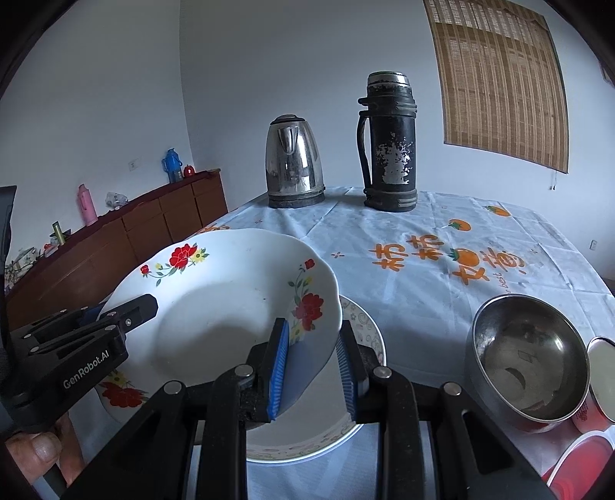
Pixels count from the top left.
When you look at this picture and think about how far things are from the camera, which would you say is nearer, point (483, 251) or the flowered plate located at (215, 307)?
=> flowered plate located at (215, 307)
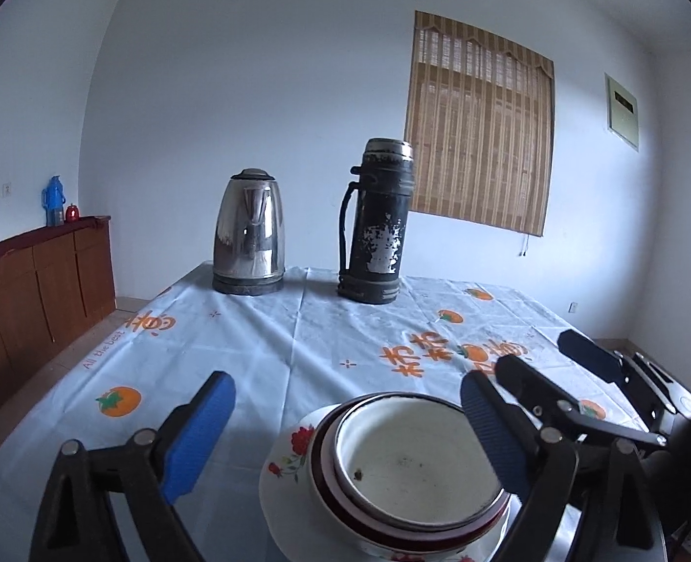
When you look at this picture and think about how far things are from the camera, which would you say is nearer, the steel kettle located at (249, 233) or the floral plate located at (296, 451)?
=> floral plate
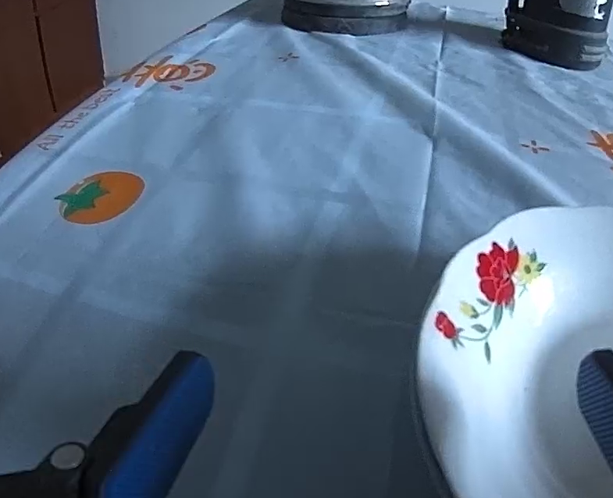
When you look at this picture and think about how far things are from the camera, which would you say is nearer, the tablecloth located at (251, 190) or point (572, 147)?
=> tablecloth located at (251, 190)
